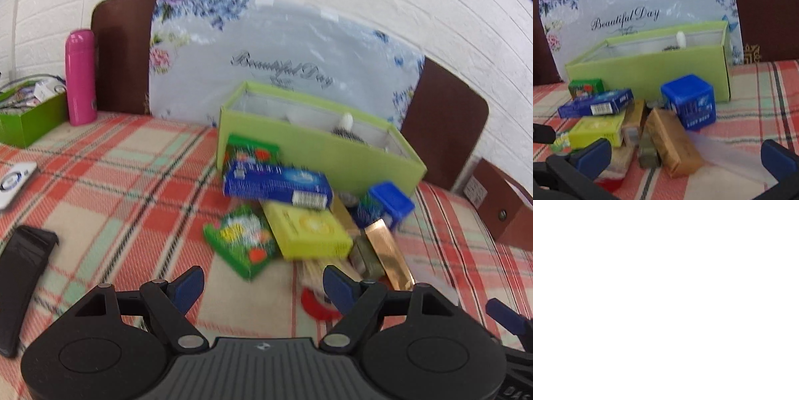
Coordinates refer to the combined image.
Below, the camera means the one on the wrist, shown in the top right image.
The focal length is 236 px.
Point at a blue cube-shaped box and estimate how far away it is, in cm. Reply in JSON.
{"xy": [691, 101], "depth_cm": 28.2}
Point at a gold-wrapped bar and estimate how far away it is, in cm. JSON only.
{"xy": [676, 142], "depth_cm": 23.7}
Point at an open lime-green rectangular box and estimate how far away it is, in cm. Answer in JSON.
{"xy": [650, 67], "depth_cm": 34.3}
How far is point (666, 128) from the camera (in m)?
0.251
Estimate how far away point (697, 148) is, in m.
0.263
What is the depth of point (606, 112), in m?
0.298
